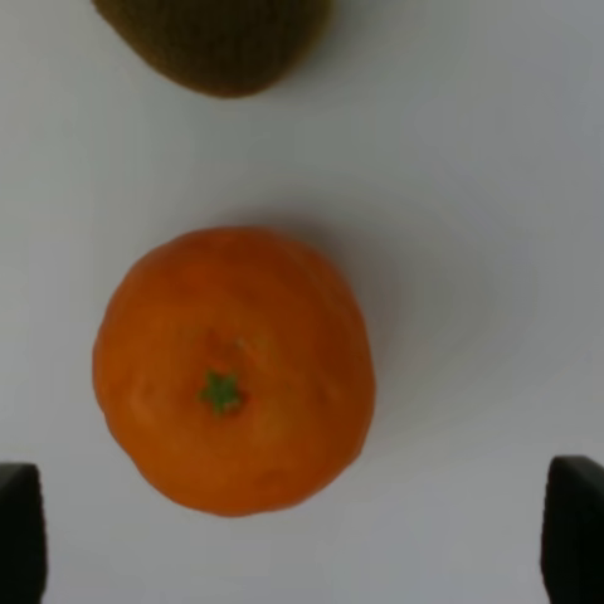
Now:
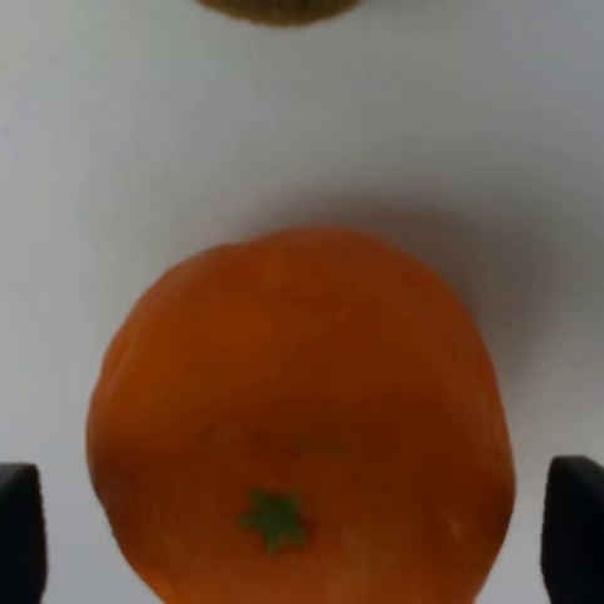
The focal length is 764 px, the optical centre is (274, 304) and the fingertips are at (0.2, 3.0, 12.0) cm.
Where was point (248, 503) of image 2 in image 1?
[203, 382]
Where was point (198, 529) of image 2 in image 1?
[169, 401]
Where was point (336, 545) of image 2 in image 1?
[259, 409]
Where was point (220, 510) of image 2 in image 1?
[184, 386]
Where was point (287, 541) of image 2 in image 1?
[228, 406]
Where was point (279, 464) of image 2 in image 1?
[223, 354]
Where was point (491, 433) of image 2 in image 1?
[359, 347]
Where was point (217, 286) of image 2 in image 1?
[185, 249]
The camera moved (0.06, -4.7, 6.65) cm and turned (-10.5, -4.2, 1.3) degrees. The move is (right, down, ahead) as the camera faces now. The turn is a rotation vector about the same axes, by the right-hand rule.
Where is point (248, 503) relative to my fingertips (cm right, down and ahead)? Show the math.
In image 1: (203, 382)
Lens distortion: small
Corrected for the turn = (203, 382) rotated by (10.5, 4.2, -1.3) degrees = (260, 242)
Disparity in y = 242 - 503 = -261 px
Pixels from centre = 242 - 304 = -62 px
Depth = (focal length * move down - pixels from centre * move ahead) / disparity = (764 * (-4.7) - (-62) * 6.65) / (-261) = (-3590.8 - (-412.3)) / (-261) = -3178.5 / (-261) = 12.2 cm
Right of the camera = (x - centre x) * depth / focal length = (248 - 274) * 12.2 / 764 = -0.4 cm
Down from the camera = (y - centre y) * depth / focal length = (503 - 304) * 12.2 / 764 = 3.2 cm
Offset = (right, down, depth) - fingertips = (-0.4, 3.2, 12.2) - (0.2, 3.0, 12.0) = (-0.6, 0.2, 0.2) cm
Between the fingers? yes
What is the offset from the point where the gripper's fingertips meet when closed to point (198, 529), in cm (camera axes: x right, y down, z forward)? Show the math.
In image 1: (169, 401)
Lens distortion: small
Corrected for the turn = (169, 401) rotated by (10.5, 4.2, -1.3) degrees = (227, 262)
Disparity in y = 262 - 529 = -267 px
Pixels from centre = 262 - 304 = -42 px
Depth = (focal length * move down - pixels from centre * move ahead) / disparity = (764 * (-4.7) - (-42) * 6.65) / (-267) = (-3590.8 - (-279.3)) / (-267) = -3311.5 / (-267) = 12.4 cm
Right of the camera = (x - centre x) * depth / focal length = (198 - 274) * 12.4 / 764 = -1.2 cm
Down from the camera = (y - centre y) * depth / focal length = (529 - 304) * 12.4 / 764 = 3.7 cm
Offset = (right, down, depth) - fingertips = (-1.2, 3.7, 12.4) - (0.2, 3.0, 12.0) = (-1.4, 0.7, 0.4) cm
Between the fingers? yes
